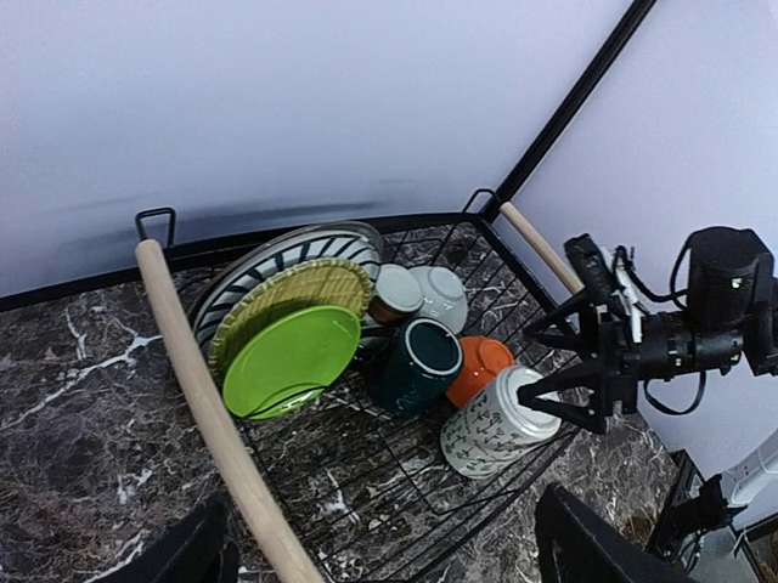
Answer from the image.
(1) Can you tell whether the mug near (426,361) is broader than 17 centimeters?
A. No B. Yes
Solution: A
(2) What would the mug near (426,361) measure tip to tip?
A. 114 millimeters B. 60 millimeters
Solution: A
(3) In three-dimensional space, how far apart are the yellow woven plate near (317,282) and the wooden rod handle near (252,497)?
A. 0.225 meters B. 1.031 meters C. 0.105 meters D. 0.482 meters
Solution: A
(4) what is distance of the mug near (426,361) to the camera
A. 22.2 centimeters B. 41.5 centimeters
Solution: B
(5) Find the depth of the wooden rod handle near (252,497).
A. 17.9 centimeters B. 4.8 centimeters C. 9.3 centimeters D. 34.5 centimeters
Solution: A
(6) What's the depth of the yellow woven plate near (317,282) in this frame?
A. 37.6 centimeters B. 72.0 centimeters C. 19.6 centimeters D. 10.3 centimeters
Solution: A
